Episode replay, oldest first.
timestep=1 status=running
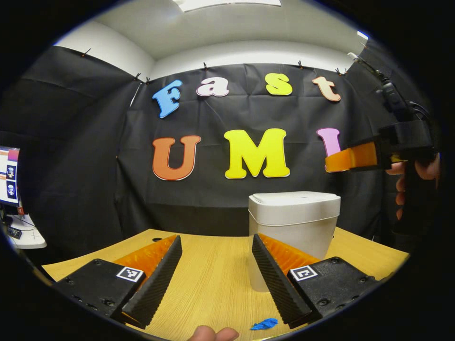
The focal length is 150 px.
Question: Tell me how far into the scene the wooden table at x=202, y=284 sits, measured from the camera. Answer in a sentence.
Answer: The depth at the wooden table at x=202, y=284 is 29.8 centimetres.

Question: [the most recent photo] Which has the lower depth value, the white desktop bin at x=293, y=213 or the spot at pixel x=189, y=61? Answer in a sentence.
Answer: Weighing the white desktop bin at x=293, y=213 against the spot at pixel x=189, y=61 for camera distance, the nearer is the white desktop bin at x=293, y=213.

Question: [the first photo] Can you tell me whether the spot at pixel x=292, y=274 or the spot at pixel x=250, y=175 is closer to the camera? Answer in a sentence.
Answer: In the comparison between the spot at pixel x=292, y=274 and the spot at pixel x=250, y=175, the closer to the camera is the spot at pixel x=292, y=274.

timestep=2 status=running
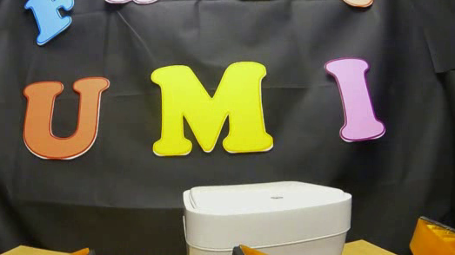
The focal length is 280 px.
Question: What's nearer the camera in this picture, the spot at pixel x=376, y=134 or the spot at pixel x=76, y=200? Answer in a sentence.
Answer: The spot at pixel x=376, y=134 and the spot at pixel x=76, y=200 differ in depth, and the closer of them is the spot at pixel x=76, y=200.

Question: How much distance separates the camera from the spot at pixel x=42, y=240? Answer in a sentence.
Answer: The spot at pixel x=42, y=240 has a depth from the camera of 63.9 centimetres.

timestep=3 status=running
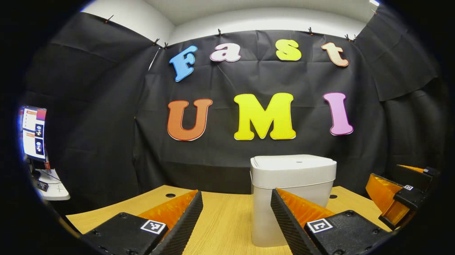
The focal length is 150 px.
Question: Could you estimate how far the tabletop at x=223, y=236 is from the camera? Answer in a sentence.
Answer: The tabletop at x=223, y=236 sits 31.5 centimetres from the camera.

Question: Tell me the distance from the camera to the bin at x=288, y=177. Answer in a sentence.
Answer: The camera sees the bin at x=288, y=177 at a depth of 22.8 centimetres.

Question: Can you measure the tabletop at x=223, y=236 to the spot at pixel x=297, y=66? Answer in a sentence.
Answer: A straight line from the tabletop at x=223, y=236 to the spot at pixel x=297, y=66 would be 106.5 centimetres long.

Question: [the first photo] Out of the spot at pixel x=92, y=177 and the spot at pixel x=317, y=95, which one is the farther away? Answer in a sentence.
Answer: Looking at the spot at pixel x=92, y=177 and the spot at pixel x=317, y=95, the one further back is the spot at pixel x=317, y=95.

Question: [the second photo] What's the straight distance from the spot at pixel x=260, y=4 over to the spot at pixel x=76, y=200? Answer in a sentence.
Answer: In the real scene, the spot at pixel x=260, y=4 and the spot at pixel x=76, y=200 are separated by 92.5 centimetres, point to point.

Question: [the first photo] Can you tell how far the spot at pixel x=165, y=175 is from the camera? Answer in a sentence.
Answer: The camera sees the spot at pixel x=165, y=175 at a depth of 80.3 centimetres.

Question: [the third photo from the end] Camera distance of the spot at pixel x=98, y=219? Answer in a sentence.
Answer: The range from the camera to the spot at pixel x=98, y=219 is 57.5 centimetres.

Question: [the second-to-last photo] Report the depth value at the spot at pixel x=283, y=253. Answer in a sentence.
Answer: From the lens, the spot at pixel x=283, y=253 is about 24.9 centimetres away.

